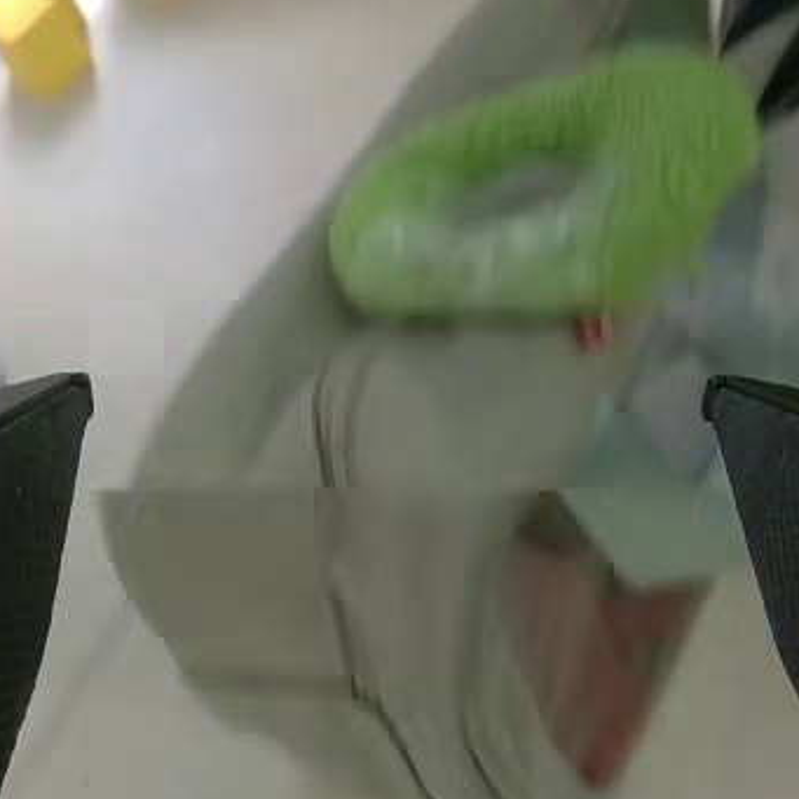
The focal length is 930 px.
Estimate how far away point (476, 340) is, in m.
0.160
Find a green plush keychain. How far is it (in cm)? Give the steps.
Pixel: (556, 219)
Endpoints: (337, 280), (759, 131)
Apparent size = sqrt((759 - 337)^2 + (280 - 131)^2) = 448 px
True size ≈ 7.5 cm
Depth = focal length * true size / apparent size = 930 * 7.5 / 448 = 15.6 cm
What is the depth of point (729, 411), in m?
0.097
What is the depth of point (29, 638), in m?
0.079
